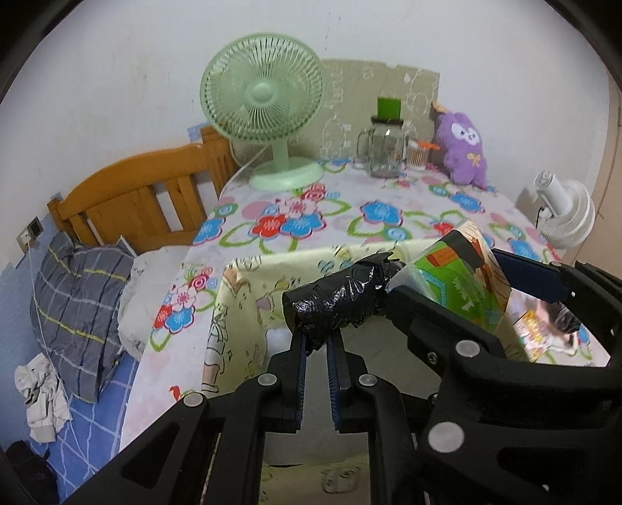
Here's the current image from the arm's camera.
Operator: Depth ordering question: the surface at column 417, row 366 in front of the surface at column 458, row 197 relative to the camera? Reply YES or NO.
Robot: YES.
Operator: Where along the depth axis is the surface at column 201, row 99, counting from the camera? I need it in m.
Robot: 0.299 meters.
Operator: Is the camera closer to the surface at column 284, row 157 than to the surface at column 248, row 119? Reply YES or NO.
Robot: NO.
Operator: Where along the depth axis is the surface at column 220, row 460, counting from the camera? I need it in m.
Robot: 0.041 meters.
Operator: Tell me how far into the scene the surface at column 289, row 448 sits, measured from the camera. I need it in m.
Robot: 0.153 meters.
